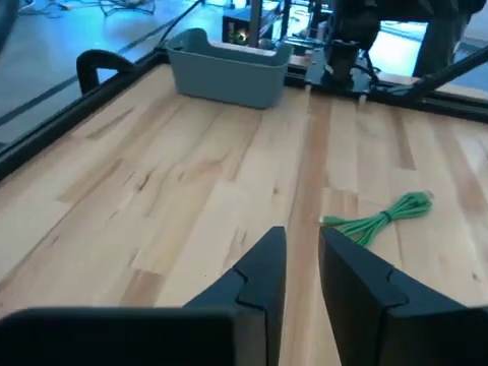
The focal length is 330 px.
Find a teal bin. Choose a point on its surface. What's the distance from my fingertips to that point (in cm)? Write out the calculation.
Where the fingertips would meet: pixel (304, 243), depth ≈ 11.0 cm
Teal bin: pixel (227, 75), depth ≈ 55.3 cm
Ahead = object depth - fingertip depth = 55.3 - 11.0 = 44.3 cm
Right of the fingertips ≈ -8.8 cm
Down from the fingertips ≈ -20.5 cm
Straight-line distance = sqrt(ahead^2 + right^2 + down^2) = sqrt(44.3^2 + (-8.8)^2 + (-20.5)^2) = 49.6 cm
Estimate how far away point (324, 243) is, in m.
0.095
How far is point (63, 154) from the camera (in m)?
0.427
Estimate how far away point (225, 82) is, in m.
0.562
